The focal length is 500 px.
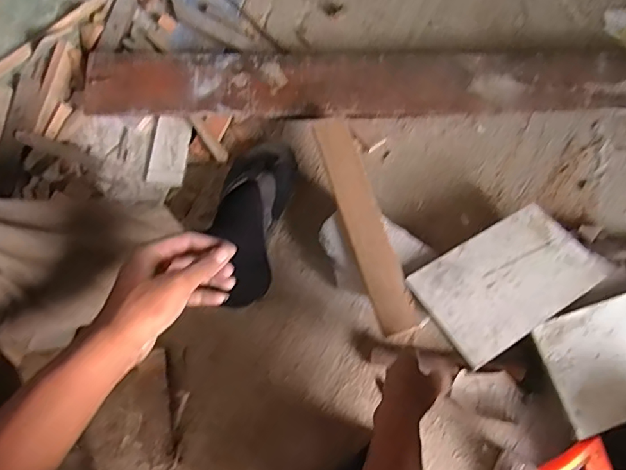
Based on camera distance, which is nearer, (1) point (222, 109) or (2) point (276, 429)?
(2) point (276, 429)

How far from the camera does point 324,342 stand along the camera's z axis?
741 millimetres

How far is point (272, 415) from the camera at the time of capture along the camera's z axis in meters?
0.715

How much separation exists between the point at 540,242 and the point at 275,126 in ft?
1.523

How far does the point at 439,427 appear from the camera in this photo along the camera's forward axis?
697 millimetres

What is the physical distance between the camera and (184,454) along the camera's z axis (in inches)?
27.35

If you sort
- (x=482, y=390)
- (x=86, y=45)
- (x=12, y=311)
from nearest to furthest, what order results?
(x=12, y=311) → (x=482, y=390) → (x=86, y=45)

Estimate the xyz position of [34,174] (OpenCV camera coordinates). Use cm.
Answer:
(-44.0, -9.5, 82.1)

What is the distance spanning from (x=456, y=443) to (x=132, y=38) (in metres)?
0.852

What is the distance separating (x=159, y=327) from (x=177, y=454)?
362 millimetres

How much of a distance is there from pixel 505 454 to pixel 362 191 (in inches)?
16.52

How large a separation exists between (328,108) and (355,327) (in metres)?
0.351

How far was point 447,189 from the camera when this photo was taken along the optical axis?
81.8 centimetres

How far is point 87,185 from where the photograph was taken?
2.712ft

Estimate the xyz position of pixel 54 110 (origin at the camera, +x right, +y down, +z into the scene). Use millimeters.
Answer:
(-422, -204, 848)

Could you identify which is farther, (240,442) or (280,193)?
(280,193)

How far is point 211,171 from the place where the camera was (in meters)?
0.825

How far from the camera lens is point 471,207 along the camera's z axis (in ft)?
2.627

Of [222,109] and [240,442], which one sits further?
[222,109]

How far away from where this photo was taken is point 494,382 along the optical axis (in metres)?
0.704

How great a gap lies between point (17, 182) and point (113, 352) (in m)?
0.535

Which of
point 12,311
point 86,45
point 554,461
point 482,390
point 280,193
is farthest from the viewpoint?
point 86,45

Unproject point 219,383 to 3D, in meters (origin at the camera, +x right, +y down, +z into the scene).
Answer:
(-0.133, 0.213, 0.727)
